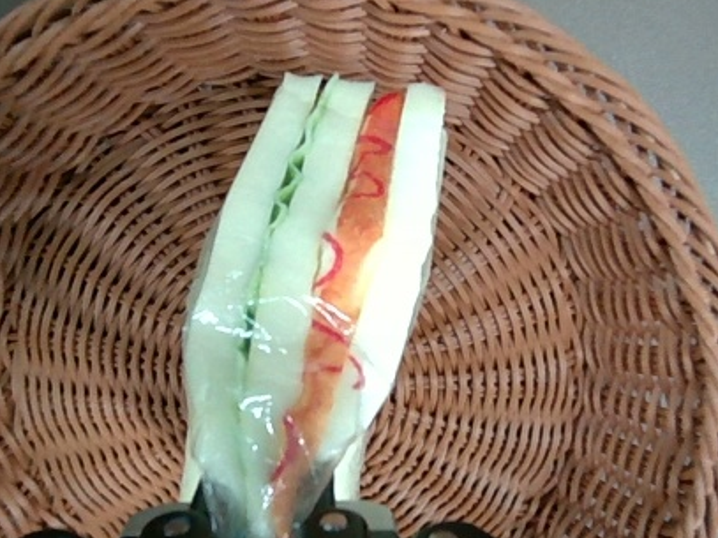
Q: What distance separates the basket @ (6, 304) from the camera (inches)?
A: 10.0 in
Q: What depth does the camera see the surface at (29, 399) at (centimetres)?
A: 26.1 cm
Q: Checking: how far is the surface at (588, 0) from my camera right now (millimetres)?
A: 236 mm
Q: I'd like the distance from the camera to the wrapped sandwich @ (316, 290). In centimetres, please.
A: 15.1 cm
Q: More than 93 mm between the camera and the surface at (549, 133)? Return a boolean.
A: True
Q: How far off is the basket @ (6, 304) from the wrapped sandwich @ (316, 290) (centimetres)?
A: 15.9 cm
